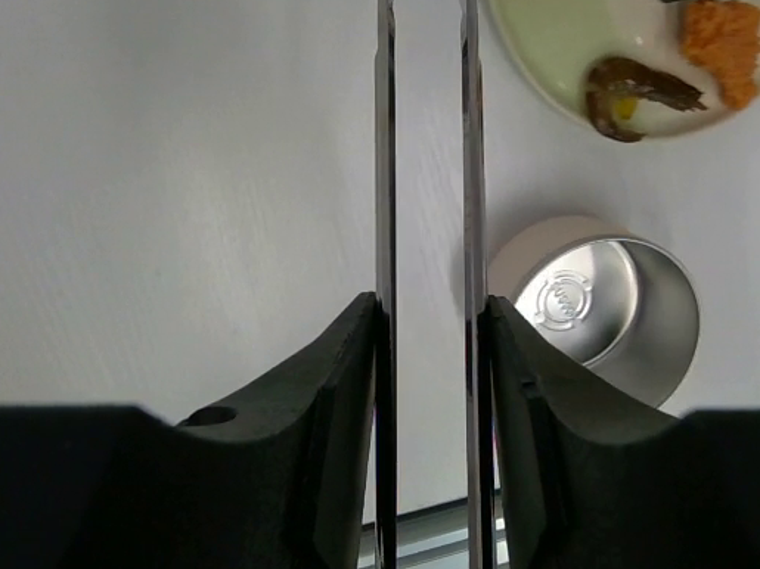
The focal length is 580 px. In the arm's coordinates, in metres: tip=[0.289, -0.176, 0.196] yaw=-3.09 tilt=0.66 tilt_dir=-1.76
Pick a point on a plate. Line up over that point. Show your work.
Plate: at (557, 27)
Spot straight below the gripper: (378, 191)
Error right in the image ≈ 0.099 m
Error up in the image ≈ 0.092 m
Image right, in the arm's axes = (cos(yaw), sin(yaw)) = (cos(-3.09), sin(-3.09)) = (-0.999, -0.052)
Image up, in the arm's axes = (-sin(yaw), cos(yaw)) = (0.052, -0.999)
Move = error right × image right + error up × image up = 0.099 × (-0.999, -0.052) + 0.092 × (0.052, -0.999) = (-0.094, -0.097) m
Goal = tip + move = (0.289, -0.176) + (-0.094, -0.097) = (0.195, -0.273) m
Distance to move = √((-0.094)² + (-0.097)²) = 0.135 m
Lined up before moving (within 0.02 m)? 0.135 ≥ 0.02, so no
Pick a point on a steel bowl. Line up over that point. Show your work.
Steel bowl: at (607, 295)
Spot straight below the gripper: (378, 191)
Error right in the image ≈ 0.144 m
Error up in the image ≈ -0.068 m
Image right, in the arm's axes = (cos(yaw), sin(yaw)) = (cos(-3.09), sin(-3.09)) = (-0.999, -0.052)
Image up, in the arm's axes = (-sin(yaw), cos(yaw)) = (0.052, -0.999)
Move = error right × image right + error up × image up = 0.144 × (-0.999, -0.052) + (-0.068) × (0.052, -0.999) = (-0.147, 0.060) m
Goal = tip + move = (0.289, -0.176) + (-0.147, 0.060) = (0.142, -0.116) m
Distance to move = √((-0.147)² + 0.060²) = 0.159 m
Lined up before moving (within 0.02 m)? 0.159 ≥ 0.02, so no
